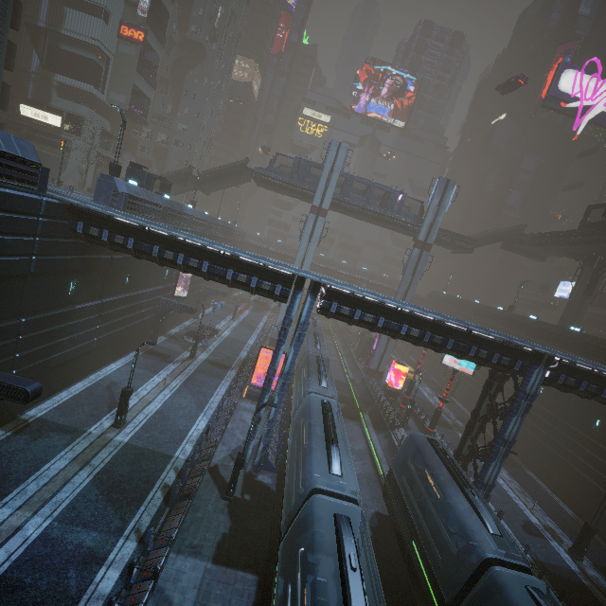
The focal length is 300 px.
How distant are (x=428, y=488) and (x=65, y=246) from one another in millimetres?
22936

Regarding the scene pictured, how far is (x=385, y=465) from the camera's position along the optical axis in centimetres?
2345

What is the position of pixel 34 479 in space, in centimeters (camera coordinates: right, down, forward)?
(-1199, 789, 1354)

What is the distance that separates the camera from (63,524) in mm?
12172

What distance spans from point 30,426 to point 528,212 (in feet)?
274

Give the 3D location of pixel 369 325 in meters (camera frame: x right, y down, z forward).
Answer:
(3.75, 1.25, 17.02)

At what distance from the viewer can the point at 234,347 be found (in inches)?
1427

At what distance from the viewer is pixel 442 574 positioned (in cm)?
1375

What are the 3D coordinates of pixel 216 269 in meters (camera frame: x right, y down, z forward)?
(-4.59, -1.78, 16.05)

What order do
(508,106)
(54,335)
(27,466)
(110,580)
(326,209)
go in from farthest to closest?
1. (508,106)
2. (326,209)
3. (54,335)
4. (27,466)
5. (110,580)

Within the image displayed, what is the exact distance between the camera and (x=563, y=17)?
66.2 metres

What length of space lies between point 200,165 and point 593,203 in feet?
235

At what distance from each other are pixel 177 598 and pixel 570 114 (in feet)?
235

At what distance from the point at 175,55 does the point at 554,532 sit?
8158 centimetres

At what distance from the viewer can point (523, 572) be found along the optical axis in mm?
11281

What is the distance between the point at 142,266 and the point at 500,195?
257ft

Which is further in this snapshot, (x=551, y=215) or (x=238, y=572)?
(x=551, y=215)

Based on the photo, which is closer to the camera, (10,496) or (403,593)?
(10,496)

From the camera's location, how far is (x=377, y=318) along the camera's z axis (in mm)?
16422

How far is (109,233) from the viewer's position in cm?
1577

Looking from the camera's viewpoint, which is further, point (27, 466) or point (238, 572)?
point (27, 466)

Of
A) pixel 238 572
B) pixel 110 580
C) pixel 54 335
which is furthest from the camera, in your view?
pixel 54 335

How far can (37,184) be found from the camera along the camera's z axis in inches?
546
